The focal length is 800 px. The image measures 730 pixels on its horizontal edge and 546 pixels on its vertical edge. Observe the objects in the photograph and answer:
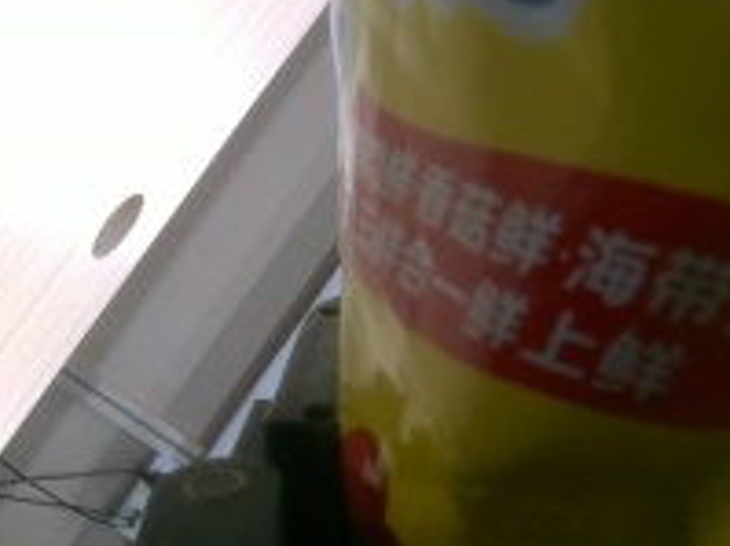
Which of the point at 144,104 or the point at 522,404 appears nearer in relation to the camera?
the point at 522,404

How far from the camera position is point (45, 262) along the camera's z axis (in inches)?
17.16

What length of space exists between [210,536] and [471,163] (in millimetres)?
40

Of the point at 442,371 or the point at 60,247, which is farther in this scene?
the point at 60,247

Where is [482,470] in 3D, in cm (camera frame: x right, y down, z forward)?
(0.9, 1.5, 5.9)

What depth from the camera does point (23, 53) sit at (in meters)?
0.314

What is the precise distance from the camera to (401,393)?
0.064 meters

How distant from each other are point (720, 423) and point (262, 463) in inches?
1.73

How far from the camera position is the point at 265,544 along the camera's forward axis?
0.068m

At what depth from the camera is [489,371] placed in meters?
0.056

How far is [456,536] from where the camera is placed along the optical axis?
0.204ft

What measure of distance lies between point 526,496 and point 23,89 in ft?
1.051

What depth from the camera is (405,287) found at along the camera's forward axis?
0.199 ft

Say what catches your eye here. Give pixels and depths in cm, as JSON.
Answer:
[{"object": "bag", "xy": [676, 262], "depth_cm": 4.9}]

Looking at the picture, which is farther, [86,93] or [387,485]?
[86,93]

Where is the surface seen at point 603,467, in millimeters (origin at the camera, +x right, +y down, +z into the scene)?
(17, 14, 56)

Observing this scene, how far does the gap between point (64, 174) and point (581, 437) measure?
384 mm

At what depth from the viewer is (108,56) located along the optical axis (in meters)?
0.373
